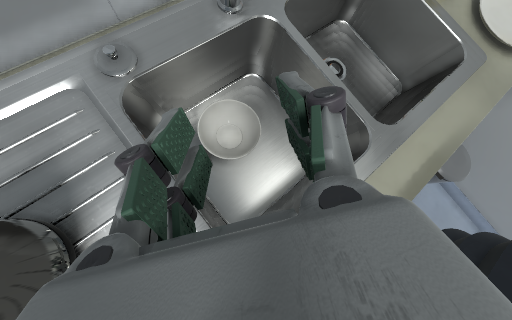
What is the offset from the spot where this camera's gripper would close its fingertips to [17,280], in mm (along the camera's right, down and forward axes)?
(-232, 138, 72)

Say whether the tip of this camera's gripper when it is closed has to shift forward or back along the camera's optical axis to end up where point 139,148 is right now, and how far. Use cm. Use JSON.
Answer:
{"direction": "back", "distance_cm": 3.8}

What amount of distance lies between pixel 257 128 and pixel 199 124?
13.9 centimetres

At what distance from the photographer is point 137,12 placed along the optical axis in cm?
36.9

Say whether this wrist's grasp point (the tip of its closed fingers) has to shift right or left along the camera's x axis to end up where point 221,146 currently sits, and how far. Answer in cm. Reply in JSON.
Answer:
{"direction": "left", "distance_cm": 7.9}

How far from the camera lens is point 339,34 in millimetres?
671

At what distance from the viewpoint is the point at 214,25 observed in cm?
39.4

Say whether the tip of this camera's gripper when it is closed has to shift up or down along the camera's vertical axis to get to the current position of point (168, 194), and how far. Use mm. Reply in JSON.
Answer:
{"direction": "down", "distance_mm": 34}

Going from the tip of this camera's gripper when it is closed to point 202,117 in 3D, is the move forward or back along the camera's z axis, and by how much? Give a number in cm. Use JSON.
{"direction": "forward", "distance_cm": 33.6}

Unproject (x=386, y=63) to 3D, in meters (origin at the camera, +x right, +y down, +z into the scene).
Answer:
(0.443, -0.328, 0.668)

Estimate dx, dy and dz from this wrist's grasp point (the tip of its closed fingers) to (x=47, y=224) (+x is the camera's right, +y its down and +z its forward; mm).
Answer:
(-277, 104, 143)

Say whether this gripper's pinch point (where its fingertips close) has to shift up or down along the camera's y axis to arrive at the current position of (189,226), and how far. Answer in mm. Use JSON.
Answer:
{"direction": "down", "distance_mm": 49}

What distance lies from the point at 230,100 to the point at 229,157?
5.47 inches

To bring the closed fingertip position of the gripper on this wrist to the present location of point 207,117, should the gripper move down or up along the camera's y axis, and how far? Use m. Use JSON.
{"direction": "up", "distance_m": 0.089}

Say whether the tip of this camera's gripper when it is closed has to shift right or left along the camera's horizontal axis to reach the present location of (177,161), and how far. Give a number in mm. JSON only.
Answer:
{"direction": "left", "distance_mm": 32}

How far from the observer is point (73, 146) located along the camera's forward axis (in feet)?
1.02

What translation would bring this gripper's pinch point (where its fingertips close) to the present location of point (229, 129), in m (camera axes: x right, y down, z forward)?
(-0.061, -0.066, 0.397)

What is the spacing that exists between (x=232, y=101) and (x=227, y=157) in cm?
13.8

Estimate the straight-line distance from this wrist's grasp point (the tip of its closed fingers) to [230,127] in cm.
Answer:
40.9

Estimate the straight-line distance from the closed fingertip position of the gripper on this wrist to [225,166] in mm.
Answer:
390
